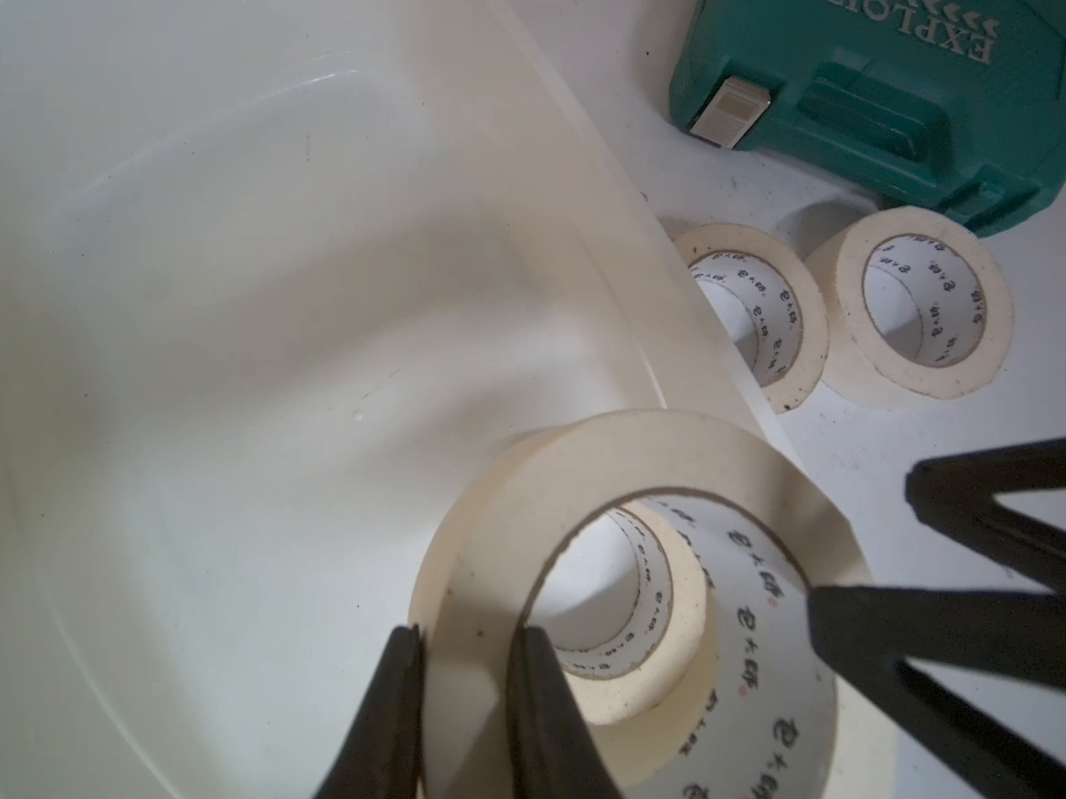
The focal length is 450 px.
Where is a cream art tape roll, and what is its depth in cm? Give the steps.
Location: (905, 242)
Opposite edges: (897, 208), (927, 400)
Size in pixels = √((927 - 897)² + (400 - 208)²) = 194 px
True size ≈ 11.5 cm
Distance from the camera = focal length × true size / size in pixels = 450 × 11.5 / 194 = 26.7 cm
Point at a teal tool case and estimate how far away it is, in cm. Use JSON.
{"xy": [922, 95], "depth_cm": 27.8}
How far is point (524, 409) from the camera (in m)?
0.27
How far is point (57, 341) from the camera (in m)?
0.27
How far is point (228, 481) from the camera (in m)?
0.26
